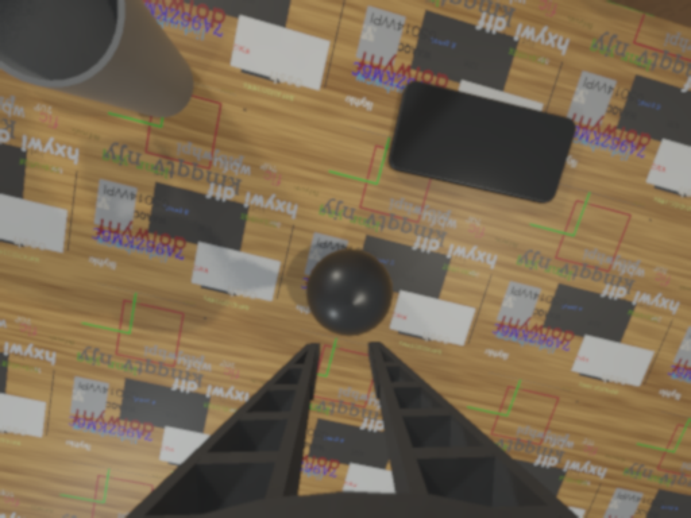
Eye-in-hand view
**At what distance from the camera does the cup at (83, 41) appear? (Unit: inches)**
8 in

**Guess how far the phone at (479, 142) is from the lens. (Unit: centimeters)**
25 cm

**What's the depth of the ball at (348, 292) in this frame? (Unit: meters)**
0.21 m

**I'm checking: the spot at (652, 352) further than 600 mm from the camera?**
No

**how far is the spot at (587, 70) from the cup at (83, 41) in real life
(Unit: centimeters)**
37 cm

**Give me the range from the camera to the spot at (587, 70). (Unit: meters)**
0.26 m

